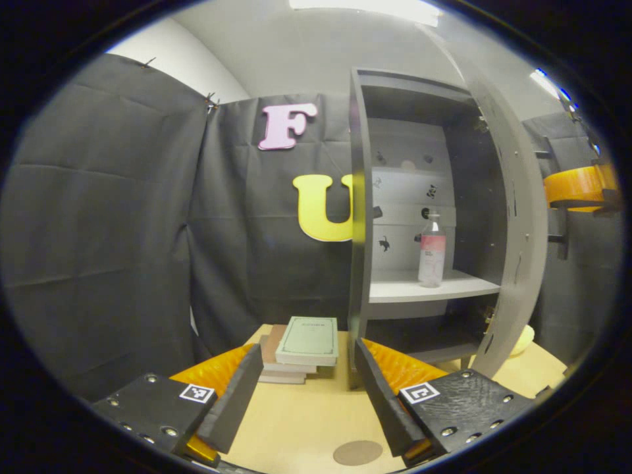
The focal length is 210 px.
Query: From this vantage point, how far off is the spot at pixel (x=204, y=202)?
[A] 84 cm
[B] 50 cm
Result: A
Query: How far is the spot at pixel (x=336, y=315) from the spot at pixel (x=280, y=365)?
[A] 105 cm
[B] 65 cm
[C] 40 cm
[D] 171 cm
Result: C
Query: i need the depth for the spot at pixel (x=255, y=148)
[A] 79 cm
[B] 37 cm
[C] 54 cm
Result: A
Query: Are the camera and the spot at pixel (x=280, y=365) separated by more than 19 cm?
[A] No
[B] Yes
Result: B
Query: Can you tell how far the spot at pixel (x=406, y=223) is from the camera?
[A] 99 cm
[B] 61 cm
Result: B
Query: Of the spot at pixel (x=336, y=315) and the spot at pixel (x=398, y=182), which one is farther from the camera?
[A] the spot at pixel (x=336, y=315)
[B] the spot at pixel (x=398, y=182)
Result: A
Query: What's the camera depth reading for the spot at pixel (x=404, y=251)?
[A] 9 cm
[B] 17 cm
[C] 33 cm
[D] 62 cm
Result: D
